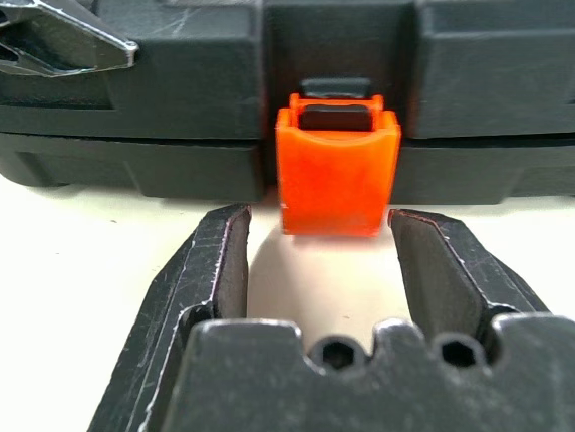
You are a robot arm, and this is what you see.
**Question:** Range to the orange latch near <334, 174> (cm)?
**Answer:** It's about 9.5 cm away.

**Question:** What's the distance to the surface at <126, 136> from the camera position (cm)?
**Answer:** It's 10.3 cm away.

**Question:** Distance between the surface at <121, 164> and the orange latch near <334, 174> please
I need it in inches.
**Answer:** Somewhere around 2.5 in.

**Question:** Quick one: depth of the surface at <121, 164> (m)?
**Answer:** I'd estimate 0.115 m.

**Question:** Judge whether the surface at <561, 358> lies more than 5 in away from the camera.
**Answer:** No.

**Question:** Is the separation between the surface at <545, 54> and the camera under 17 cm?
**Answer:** Yes.

